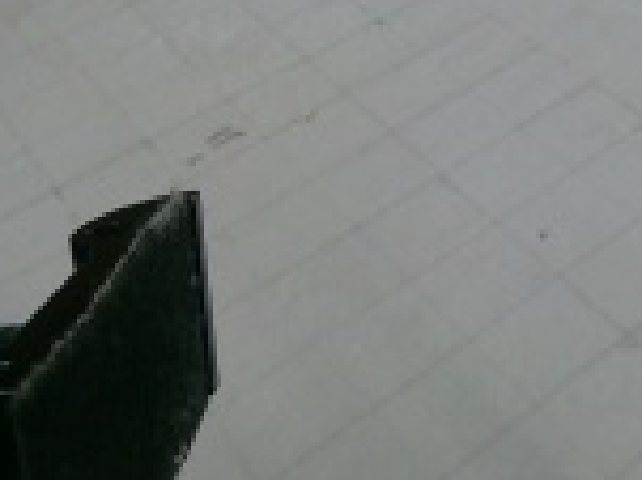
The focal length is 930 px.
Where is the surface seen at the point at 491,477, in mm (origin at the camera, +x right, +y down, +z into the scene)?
(30, 41, 158)

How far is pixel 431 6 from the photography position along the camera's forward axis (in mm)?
250

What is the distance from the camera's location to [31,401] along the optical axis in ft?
0.222

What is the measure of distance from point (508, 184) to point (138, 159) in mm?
89

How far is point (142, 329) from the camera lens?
0.088 metres

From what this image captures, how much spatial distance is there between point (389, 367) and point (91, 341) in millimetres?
106

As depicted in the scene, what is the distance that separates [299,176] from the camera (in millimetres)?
215

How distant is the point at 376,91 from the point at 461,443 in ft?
0.329

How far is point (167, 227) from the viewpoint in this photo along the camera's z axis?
0.096m

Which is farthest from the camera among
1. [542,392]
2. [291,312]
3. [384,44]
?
[384,44]

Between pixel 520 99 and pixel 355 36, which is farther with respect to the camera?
pixel 355 36

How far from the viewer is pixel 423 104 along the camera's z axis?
225mm

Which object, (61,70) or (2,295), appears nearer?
(2,295)

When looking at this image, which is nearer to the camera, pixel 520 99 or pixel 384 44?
pixel 520 99

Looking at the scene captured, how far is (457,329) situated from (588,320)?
2.6 centimetres

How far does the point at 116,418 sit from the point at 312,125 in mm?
152

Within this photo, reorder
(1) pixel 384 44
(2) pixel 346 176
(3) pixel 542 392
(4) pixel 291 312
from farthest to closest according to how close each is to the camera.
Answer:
(1) pixel 384 44 > (2) pixel 346 176 > (4) pixel 291 312 > (3) pixel 542 392

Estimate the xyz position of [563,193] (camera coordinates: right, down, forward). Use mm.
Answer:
(53, -10, 197)

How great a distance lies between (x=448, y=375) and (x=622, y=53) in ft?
0.337

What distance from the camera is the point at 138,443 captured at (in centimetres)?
8.5

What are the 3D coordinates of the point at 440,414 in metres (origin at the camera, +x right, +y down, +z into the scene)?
(0.022, 0.032, 0.168)

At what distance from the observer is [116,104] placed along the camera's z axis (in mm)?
245

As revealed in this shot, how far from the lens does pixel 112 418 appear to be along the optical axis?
0.263ft
